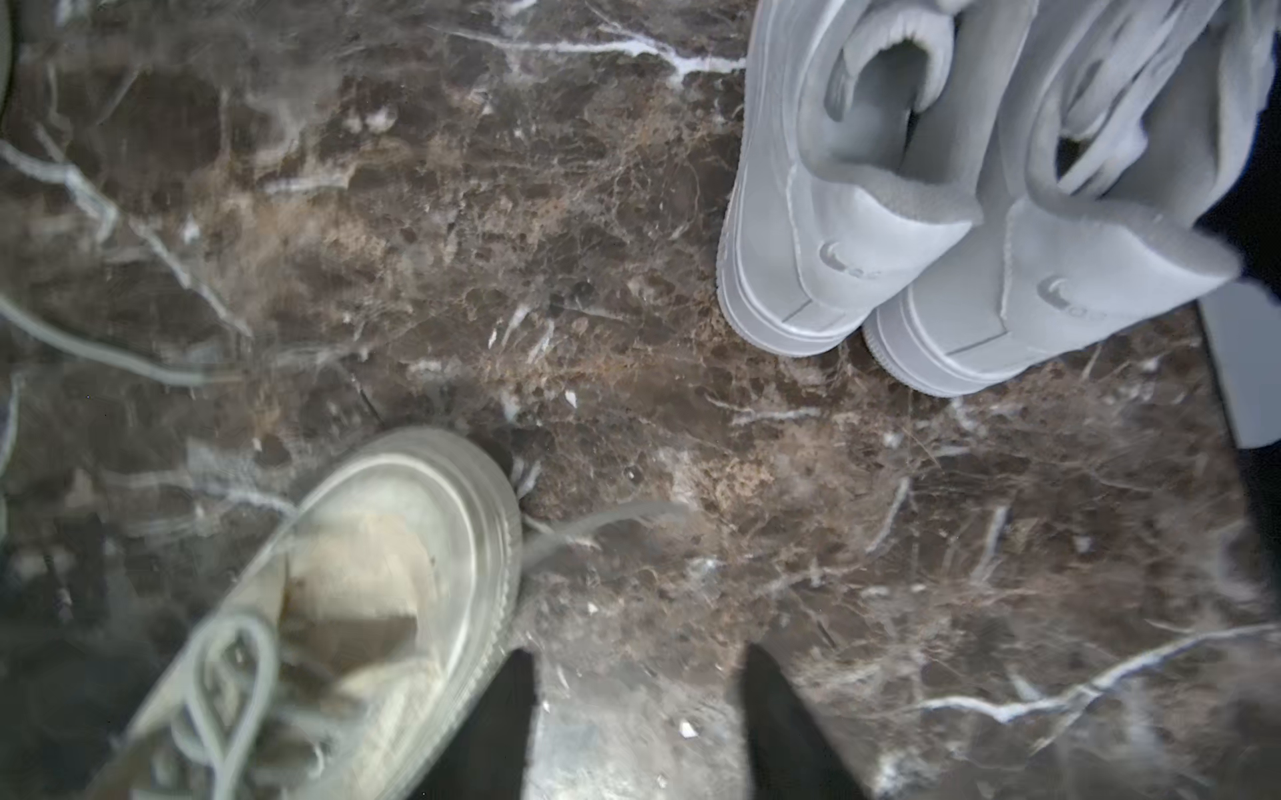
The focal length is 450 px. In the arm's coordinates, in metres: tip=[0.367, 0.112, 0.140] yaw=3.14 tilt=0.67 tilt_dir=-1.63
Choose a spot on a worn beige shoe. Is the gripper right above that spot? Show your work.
Worn beige shoe: at (317, 690)
Where the gripper would land: (623, 579)
Error right in the picture ≈ -0.109 m
Error up in the picture ≈ -0.028 m
Picture right, in the arm's axes = (cos(yaw), sin(yaw)) = (cos(3.14), sin(3.14)) = (-1.000, 0.002)
Picture up, in the arm's axes = (-sin(yaw), cos(yaw)) = (-0.002, -1.000)
Move = error right × picture right + error up × picture up = -0.109 × (-1.000, 0.002) + (-0.028) × (-0.002, -1.000) = (0.109, 0.028) m
Goal = tip + move = (0.367, 0.112) + (0.109, 0.028) = (0.476, 0.140) m
Distance to move = √(0.109² + 0.028²) = 0.113 m
Lined up (within 0.02 m)? 0.113 ≥ 0.02, so no
